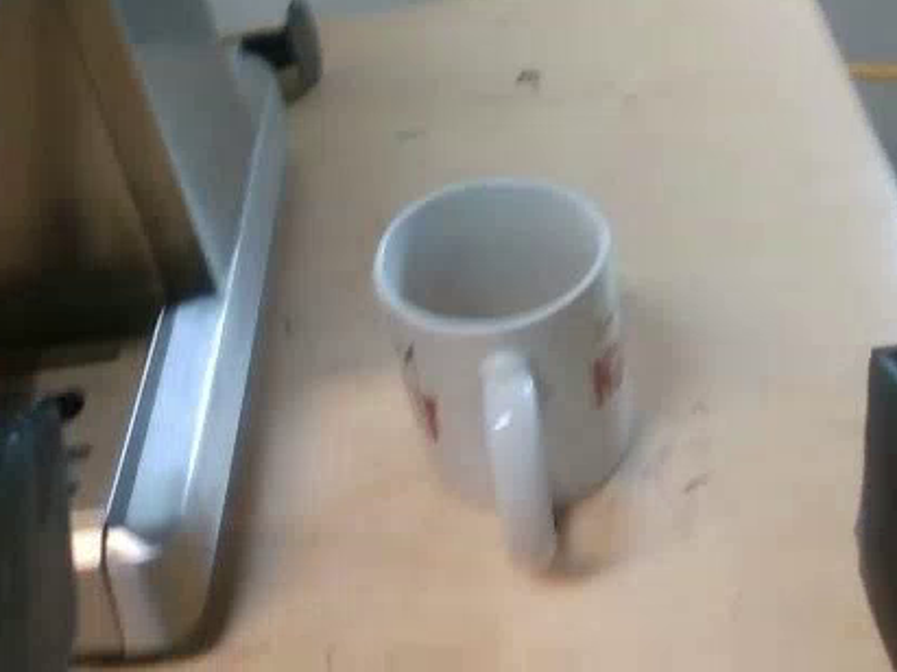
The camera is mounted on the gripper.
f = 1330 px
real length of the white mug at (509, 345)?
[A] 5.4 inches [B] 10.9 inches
[A] 5.4 inches
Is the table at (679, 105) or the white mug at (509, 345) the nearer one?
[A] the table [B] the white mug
[B] the white mug
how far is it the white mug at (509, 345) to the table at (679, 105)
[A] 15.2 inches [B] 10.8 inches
[B] 10.8 inches
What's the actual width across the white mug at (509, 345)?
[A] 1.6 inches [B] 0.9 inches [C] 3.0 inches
[C] 3.0 inches
